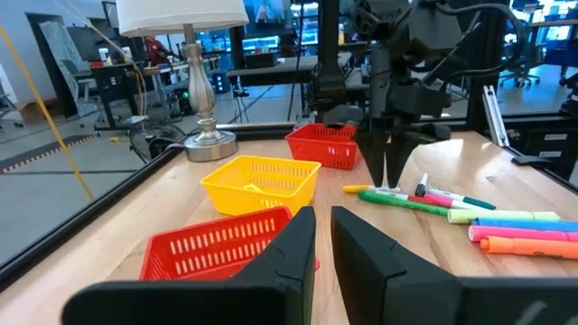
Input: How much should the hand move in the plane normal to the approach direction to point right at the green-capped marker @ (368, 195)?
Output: It's 10.7 cm to the right and 14.2 cm down in the gripper's frame.
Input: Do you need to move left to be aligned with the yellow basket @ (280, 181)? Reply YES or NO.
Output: YES
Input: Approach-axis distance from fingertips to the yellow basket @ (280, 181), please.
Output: About 36.1 cm along the axis.
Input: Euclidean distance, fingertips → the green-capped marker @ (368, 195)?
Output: 36.0 cm away.
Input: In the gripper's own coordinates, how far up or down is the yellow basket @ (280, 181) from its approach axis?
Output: The TCP, moving up or down in gripper coordinates to center on the yellow basket @ (280, 181), needs to go 14.0 cm down.
